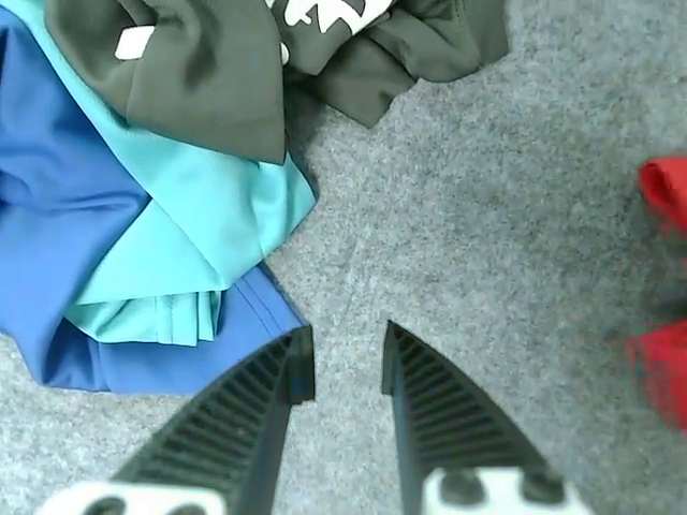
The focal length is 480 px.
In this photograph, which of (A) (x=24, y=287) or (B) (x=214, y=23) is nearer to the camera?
(B) (x=214, y=23)

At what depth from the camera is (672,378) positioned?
0.230 meters

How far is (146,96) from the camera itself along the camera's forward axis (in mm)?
167

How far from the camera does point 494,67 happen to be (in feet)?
0.740

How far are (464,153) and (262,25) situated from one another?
0.352 ft

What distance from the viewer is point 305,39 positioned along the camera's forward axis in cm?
19.0

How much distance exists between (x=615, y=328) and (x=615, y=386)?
29mm

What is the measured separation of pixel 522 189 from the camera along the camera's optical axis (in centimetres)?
23.0

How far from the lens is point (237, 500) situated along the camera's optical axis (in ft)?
0.249

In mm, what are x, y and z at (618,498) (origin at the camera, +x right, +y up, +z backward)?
(140, -121, -244)

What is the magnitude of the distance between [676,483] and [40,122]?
1.082ft

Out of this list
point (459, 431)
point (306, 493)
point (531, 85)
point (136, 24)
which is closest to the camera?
point (459, 431)

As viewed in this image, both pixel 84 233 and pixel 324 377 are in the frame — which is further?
pixel 324 377

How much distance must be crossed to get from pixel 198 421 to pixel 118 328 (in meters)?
0.147

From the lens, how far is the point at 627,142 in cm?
22.6

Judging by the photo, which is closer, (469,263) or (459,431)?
(459,431)

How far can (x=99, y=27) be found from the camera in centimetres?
16.8

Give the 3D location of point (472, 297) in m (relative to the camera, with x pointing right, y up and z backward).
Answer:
(0.064, -0.019, -0.237)

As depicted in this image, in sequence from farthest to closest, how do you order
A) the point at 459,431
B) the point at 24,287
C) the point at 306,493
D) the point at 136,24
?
1. the point at 306,493
2. the point at 24,287
3. the point at 136,24
4. the point at 459,431

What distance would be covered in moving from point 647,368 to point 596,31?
0.529 ft

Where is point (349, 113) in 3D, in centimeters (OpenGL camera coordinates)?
(0.3, 6.8, -22.5)

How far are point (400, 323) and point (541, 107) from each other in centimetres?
12.1

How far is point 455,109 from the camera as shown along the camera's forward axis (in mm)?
228
